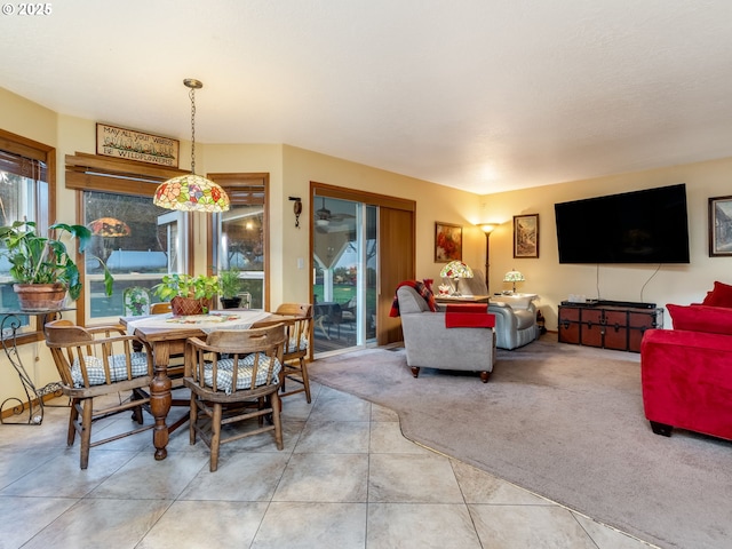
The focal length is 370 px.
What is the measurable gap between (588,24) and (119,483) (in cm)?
360

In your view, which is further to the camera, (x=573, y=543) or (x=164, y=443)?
(x=164, y=443)

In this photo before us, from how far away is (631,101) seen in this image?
3.03 metres

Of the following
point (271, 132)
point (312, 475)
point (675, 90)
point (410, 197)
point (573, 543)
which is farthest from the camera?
point (410, 197)

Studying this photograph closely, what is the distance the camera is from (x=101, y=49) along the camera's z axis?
2330 mm

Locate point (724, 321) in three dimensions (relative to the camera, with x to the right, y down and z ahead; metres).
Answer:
(2.24, 0.30, 2.29)

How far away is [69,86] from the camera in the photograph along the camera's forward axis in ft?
9.23

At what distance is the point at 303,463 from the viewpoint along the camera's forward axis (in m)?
2.14

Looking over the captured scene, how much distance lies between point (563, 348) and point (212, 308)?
14.9 feet

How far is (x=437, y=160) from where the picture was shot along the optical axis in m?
4.71

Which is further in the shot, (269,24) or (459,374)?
(459,374)

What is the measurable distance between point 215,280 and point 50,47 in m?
1.76

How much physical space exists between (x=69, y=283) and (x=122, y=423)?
123 cm

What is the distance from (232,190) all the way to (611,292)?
5433 millimetres

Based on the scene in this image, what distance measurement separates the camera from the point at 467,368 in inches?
143

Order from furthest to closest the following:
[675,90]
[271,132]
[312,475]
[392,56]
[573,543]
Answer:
[271,132] > [675,90] > [392,56] > [312,475] > [573,543]

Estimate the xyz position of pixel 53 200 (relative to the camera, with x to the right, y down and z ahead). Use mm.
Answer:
(-2775, -654, 3266)

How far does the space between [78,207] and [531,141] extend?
456 cm

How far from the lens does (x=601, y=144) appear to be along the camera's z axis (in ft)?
13.3

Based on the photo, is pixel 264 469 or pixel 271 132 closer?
pixel 264 469

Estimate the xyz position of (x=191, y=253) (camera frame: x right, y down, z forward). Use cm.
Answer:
(-191, -23, 403)

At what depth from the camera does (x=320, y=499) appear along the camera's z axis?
182cm

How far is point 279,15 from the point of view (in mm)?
2012
